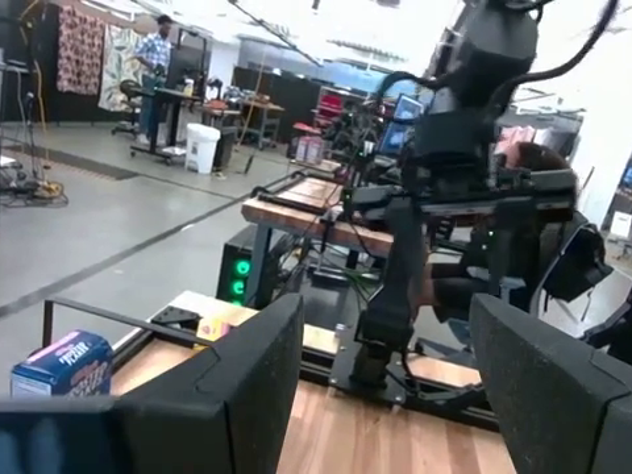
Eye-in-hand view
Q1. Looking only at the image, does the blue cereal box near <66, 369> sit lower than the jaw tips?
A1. Yes.

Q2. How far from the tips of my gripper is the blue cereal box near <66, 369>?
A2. About 37.3 cm.

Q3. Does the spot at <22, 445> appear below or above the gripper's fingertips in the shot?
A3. Below.

